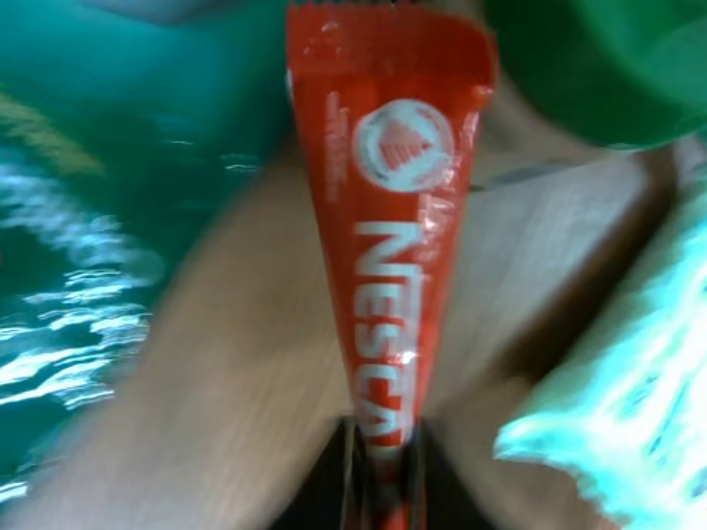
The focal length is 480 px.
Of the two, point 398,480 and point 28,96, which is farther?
point 28,96

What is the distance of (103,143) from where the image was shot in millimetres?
124

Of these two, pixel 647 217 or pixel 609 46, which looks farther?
pixel 647 217

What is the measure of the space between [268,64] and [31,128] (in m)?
0.060

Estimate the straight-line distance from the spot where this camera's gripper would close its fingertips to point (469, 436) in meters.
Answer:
0.079

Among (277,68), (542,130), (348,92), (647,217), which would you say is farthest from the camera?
(647,217)

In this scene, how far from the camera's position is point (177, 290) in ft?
0.466

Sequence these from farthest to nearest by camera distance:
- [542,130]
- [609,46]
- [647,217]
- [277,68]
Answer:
1. [647,217]
2. [277,68]
3. [542,130]
4. [609,46]

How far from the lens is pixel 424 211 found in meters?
0.060

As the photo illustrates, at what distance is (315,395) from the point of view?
0.151 metres

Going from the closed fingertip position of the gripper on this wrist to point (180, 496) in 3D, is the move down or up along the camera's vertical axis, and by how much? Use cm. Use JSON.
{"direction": "down", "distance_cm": 3.3}

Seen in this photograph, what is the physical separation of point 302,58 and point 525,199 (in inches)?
5.09

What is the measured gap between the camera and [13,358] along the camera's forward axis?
4.86 inches

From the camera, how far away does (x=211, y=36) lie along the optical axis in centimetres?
12.7

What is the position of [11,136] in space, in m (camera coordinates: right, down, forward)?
(-0.082, -0.031, 0.119)

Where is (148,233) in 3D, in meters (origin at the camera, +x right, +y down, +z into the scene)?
(-0.054, -0.008, 0.130)

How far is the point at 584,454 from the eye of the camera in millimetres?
143

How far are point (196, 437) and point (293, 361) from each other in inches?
1.39

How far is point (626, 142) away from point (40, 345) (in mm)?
152

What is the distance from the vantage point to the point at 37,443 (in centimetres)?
12.9

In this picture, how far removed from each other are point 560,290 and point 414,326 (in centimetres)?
12.4

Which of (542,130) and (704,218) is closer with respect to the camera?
(542,130)

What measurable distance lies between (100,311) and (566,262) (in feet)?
0.495

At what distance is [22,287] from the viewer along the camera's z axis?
121mm

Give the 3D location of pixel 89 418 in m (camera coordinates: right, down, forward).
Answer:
(-0.073, 0.043, 0.137)

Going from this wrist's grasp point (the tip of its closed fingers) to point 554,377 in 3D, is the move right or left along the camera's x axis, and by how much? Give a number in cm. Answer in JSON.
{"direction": "right", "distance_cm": 5.9}

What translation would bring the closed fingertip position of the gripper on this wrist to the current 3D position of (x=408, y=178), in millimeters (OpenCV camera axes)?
(1, -45, -36)
